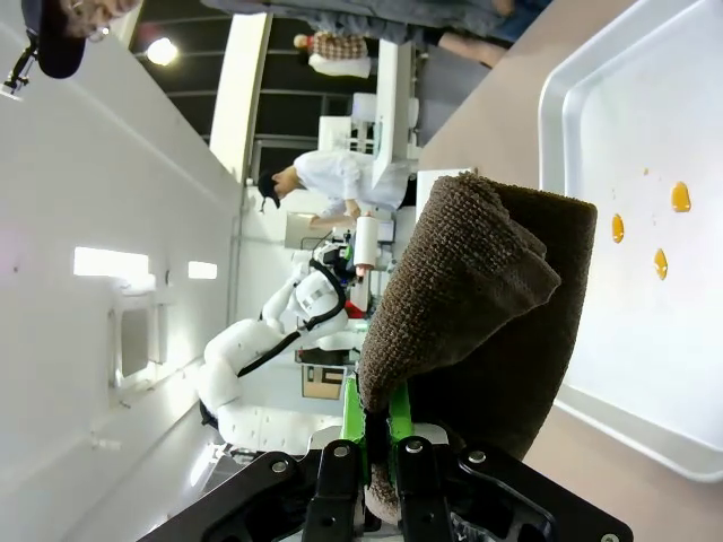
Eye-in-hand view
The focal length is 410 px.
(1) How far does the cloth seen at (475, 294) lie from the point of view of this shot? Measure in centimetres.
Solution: Approx. 12.8 cm.
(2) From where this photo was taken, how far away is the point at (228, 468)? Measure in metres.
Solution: Approx. 4.597 m.
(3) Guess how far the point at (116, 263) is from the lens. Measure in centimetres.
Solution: Approx. 259.9 cm.
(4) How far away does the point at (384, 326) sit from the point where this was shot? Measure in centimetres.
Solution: Approx. 13.3 cm.
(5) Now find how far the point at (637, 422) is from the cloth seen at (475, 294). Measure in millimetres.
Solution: Approx. 256 mm.
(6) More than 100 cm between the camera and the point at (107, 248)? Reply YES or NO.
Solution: YES.
